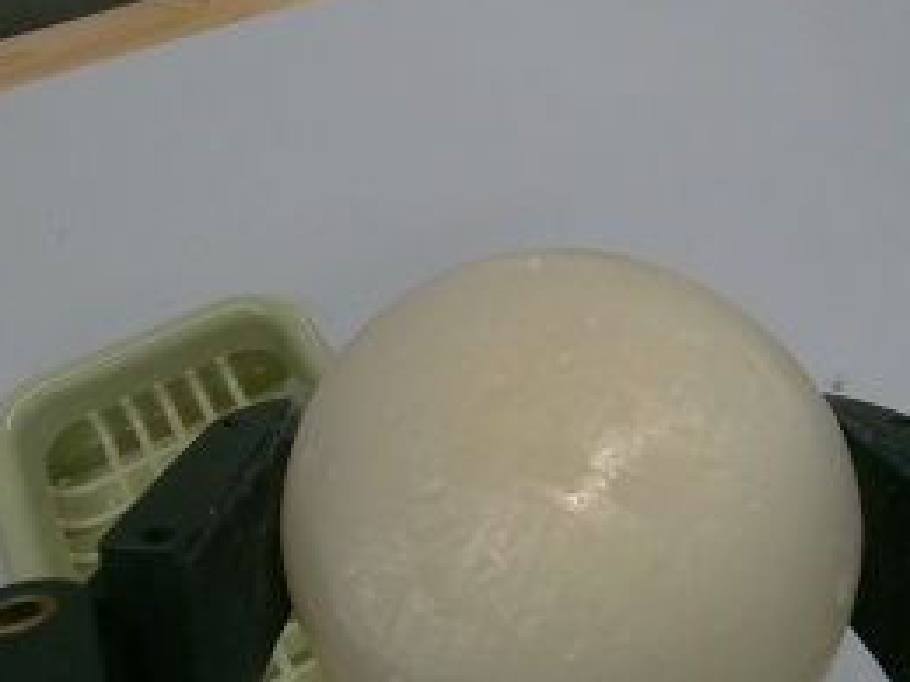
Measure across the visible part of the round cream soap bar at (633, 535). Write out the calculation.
Physical size ≈ 6.0 cm
Opposite edges: (285, 535), (859, 535)
Size in pixels = 859 − 285 = 574 px
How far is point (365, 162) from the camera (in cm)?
28.0
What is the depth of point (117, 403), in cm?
19.9
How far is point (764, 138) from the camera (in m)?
0.291
